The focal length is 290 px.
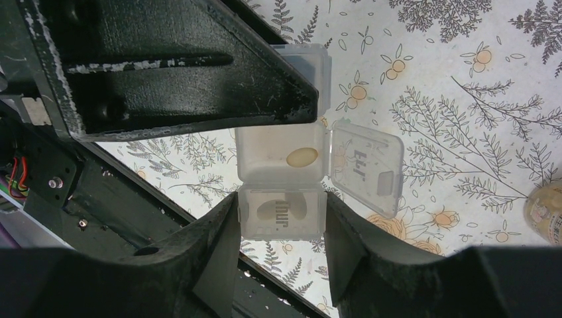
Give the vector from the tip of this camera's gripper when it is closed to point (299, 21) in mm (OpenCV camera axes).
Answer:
(14, -135, 87)

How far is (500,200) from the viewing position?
0.771 feet

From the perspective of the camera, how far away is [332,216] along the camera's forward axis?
0.116 metres

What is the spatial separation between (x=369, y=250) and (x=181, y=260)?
4.6cm

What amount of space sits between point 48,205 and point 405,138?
40.5cm

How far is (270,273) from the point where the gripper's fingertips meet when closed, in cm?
18.0

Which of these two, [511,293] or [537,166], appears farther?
[537,166]

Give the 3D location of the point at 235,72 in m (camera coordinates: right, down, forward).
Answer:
(-0.017, -0.031, 0.099)

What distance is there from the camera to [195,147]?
0.284m

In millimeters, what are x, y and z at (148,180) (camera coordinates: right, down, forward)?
(-145, 20, 306)

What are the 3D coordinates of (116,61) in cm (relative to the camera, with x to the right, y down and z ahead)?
(-5.5, -3.3, 9.4)

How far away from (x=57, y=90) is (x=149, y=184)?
0.236 m

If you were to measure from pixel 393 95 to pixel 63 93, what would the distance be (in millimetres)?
218

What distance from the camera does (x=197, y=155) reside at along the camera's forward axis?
0.286 metres

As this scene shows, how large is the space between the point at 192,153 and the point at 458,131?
0.240 meters

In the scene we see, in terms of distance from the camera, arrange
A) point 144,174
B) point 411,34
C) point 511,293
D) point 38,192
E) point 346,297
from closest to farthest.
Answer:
point 511,293 < point 346,297 < point 411,34 < point 144,174 < point 38,192

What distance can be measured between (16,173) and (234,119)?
375 mm

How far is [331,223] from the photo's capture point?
119mm

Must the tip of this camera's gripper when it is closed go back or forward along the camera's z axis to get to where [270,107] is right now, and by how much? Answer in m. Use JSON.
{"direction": "back", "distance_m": 0.045}

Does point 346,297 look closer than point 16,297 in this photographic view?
No

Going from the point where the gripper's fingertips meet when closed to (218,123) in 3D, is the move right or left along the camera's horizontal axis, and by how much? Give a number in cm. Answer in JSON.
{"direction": "left", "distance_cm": 2.3}

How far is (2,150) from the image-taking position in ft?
1.002

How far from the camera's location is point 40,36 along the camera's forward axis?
0.082 metres

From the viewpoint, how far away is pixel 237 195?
0.448ft

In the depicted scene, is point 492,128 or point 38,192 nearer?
point 492,128

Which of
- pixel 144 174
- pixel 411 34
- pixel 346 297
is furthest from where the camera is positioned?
pixel 144 174

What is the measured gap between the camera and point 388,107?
23.7 cm
